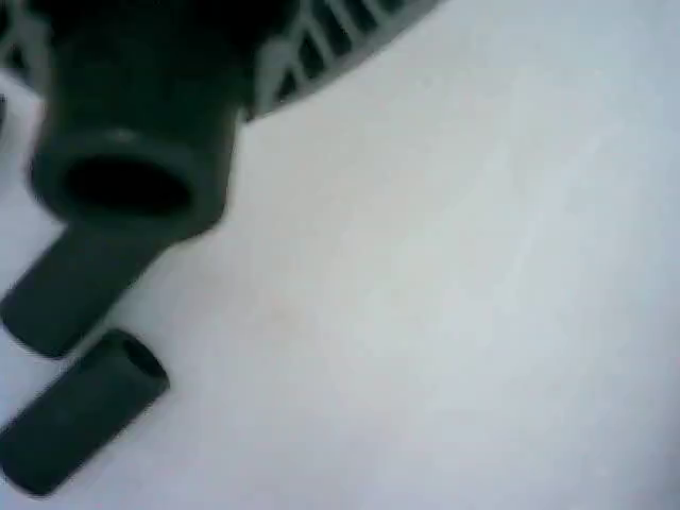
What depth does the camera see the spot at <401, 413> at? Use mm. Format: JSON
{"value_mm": 214}
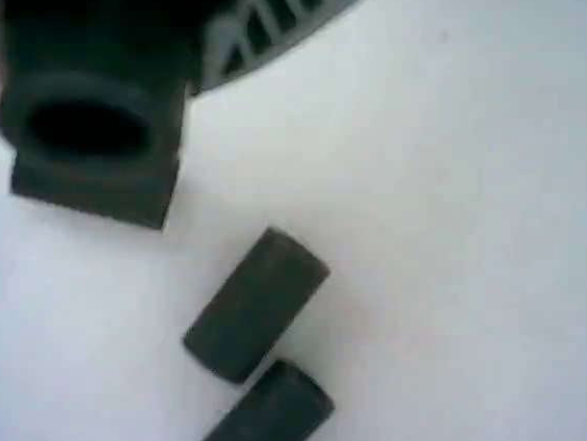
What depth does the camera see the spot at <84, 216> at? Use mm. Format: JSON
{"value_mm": 258}
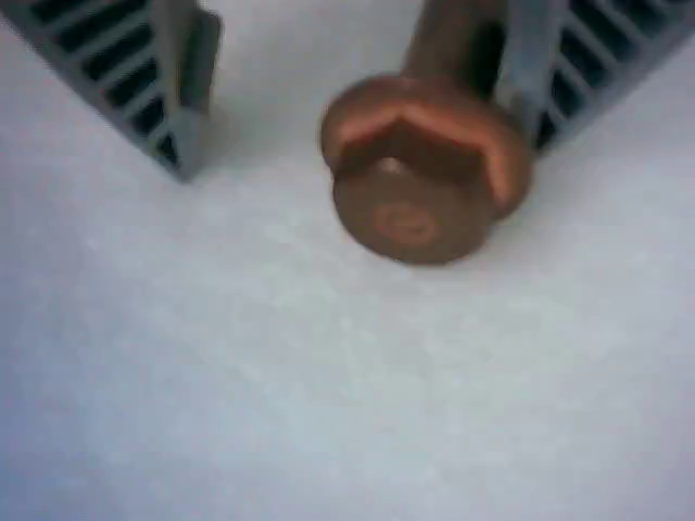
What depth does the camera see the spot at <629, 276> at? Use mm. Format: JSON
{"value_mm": 138}
